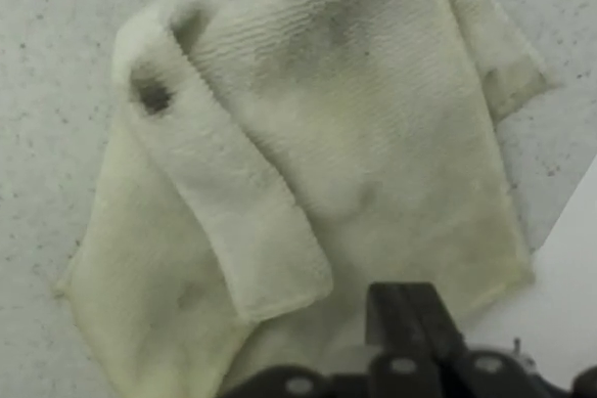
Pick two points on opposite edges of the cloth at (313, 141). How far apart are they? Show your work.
Actual size ≈ 18.2 cm
Endpoints: (69, 270), (518, 33)
Size in the image = √((518 − 69)² + (270 − 33)²) = 508 px
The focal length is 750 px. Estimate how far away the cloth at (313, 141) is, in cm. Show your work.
Distance from the camera = focal length × actual size / size in the image = 750 × 18.2 / 508 = 26.9 cm
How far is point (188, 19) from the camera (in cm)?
24.3
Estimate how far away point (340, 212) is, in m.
0.280
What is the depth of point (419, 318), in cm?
14.8
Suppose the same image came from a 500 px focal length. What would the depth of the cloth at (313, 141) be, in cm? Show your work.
Distance from the camera = focal length × actual size / size in the image = 500 × 18.2 / 508 = 17.9 cm
